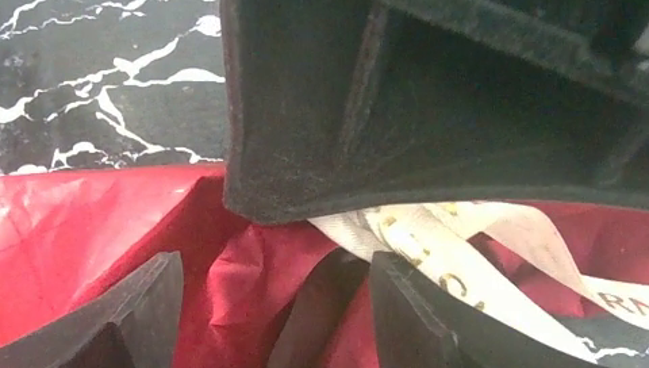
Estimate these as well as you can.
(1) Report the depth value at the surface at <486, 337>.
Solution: 9 centimetres
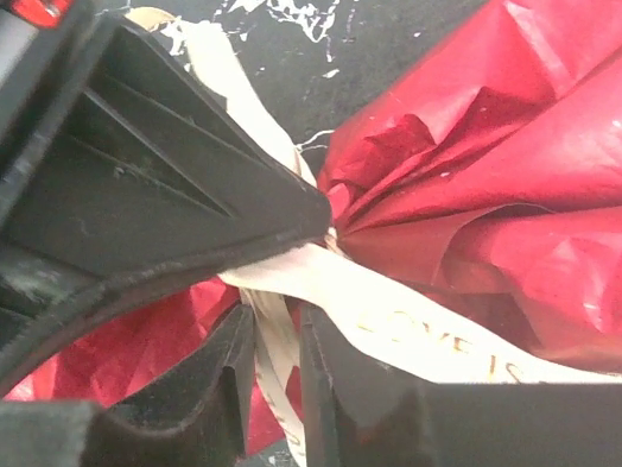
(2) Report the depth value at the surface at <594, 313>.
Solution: 13 centimetres
